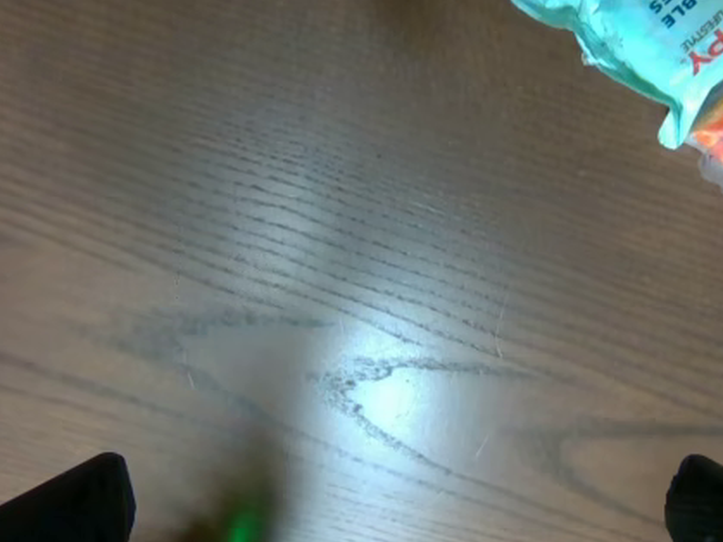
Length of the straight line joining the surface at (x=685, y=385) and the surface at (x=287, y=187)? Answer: 8.4 in
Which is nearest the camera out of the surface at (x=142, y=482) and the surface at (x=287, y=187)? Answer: the surface at (x=287, y=187)
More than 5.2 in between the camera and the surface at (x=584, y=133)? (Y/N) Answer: Y
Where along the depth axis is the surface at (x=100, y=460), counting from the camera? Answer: 3.6 in
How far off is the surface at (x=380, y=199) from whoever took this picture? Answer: 9.4 in
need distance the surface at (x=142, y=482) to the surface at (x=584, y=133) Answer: 11.5 in
